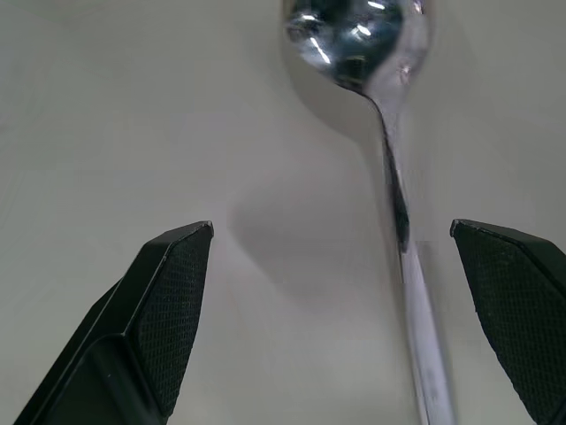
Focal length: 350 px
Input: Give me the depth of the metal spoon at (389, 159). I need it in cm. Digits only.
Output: 11.2
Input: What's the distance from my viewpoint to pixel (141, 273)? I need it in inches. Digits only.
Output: 2.7
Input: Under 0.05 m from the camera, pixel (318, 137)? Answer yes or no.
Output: no
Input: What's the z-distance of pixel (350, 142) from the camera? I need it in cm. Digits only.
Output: 11.2
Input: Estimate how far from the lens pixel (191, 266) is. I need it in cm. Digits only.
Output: 8.6
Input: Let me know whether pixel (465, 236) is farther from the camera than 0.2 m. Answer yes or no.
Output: no
